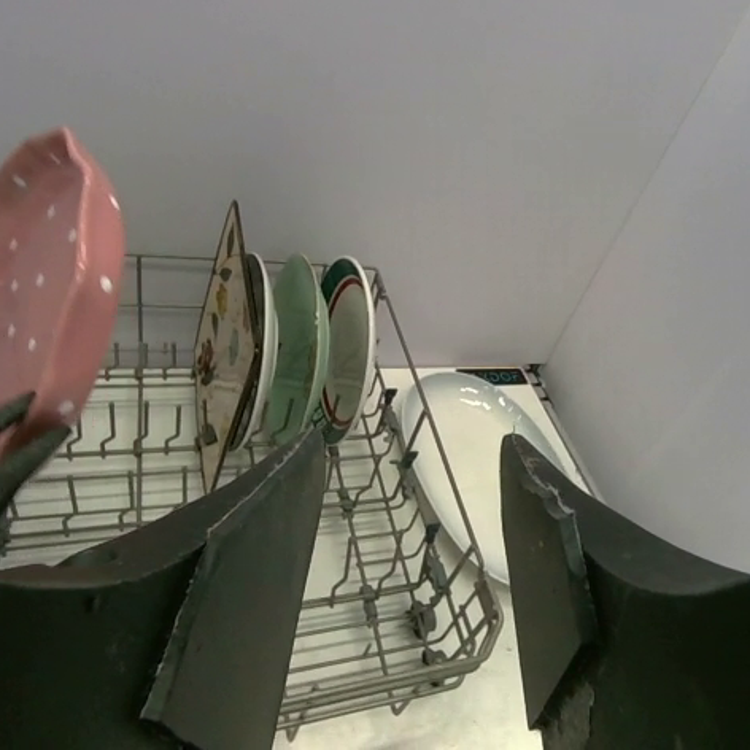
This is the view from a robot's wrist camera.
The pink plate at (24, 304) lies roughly 25.9 cm from the fingertips.
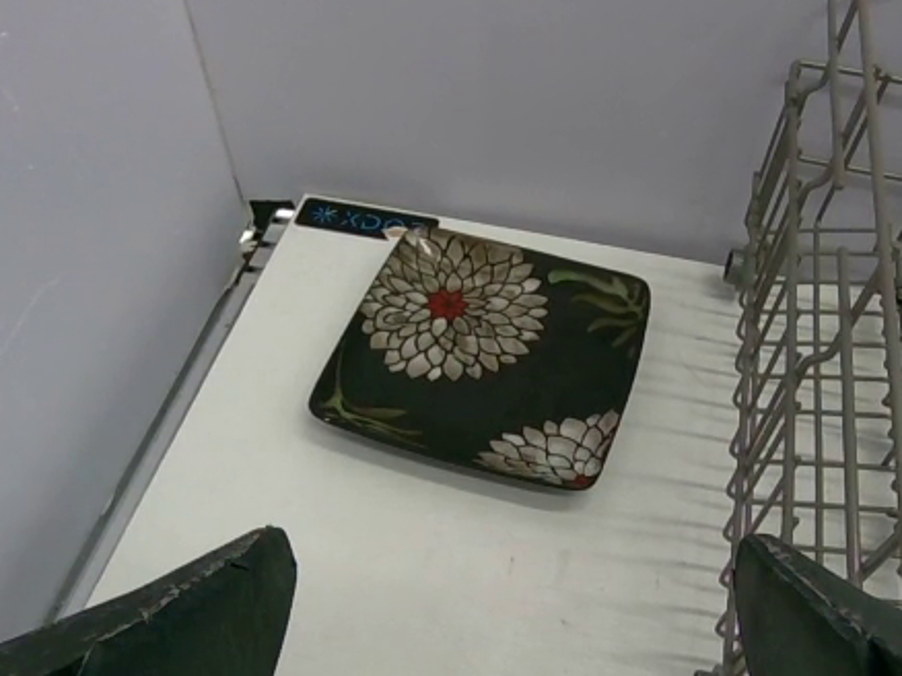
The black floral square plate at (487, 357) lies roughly 41.7 cm from the fingertips.
